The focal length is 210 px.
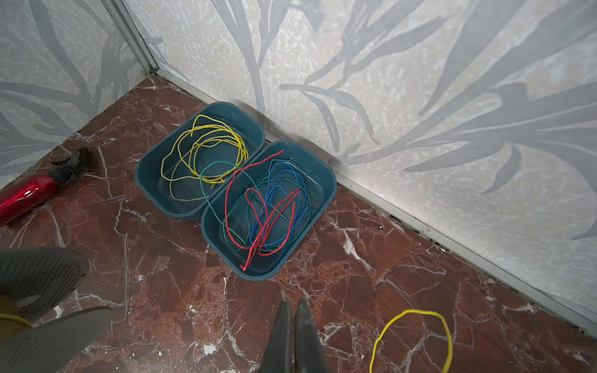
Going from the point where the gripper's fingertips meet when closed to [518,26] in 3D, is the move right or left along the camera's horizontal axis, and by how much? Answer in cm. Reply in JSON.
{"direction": "right", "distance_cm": 20.8}

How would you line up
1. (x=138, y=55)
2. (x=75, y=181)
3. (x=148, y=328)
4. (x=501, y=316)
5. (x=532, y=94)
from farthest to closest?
(x=138, y=55) → (x=75, y=181) → (x=501, y=316) → (x=148, y=328) → (x=532, y=94)

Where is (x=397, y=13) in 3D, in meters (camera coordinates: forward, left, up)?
(0.232, -0.118, 0.180)

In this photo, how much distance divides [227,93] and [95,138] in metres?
0.327

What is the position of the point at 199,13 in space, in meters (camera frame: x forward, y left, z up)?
(0.390, 0.169, 0.303)

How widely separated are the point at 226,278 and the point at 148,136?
0.372 meters

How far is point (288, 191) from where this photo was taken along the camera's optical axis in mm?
453

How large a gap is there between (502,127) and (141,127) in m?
0.683

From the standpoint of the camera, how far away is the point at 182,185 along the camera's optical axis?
0.453m

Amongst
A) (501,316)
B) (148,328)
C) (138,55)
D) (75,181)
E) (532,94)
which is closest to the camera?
(532,94)

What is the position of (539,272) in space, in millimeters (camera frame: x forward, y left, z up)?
(385, -456, -145)

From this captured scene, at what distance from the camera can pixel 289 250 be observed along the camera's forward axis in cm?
34.5

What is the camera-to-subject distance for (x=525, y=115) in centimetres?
23.5

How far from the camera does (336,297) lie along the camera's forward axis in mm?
382

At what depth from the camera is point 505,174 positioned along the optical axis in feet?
0.965

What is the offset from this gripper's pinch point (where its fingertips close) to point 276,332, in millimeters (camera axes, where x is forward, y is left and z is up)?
(-22, 4, 4)

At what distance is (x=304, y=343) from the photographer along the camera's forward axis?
0.219ft

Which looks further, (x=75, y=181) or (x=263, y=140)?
(x=75, y=181)

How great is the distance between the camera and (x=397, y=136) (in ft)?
1.140

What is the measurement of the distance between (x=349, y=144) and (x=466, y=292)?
338mm

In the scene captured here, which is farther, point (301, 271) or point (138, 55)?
point (138, 55)

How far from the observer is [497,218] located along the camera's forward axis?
35.3cm

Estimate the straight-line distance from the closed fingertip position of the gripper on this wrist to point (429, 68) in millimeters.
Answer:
296

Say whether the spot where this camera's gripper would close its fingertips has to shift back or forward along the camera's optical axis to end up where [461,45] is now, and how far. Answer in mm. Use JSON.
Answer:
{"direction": "forward", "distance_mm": 128}

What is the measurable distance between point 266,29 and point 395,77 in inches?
8.42

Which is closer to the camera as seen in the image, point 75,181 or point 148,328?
point 148,328

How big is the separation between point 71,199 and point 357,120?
1.958 feet
